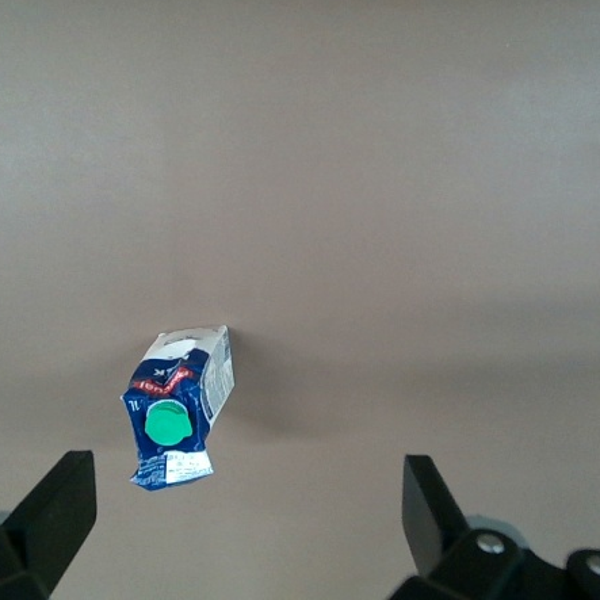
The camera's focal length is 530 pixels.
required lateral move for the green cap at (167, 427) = left
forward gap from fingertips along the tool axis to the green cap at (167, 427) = 21.6 cm
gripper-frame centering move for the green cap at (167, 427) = left 7.7 cm, down 7.7 cm
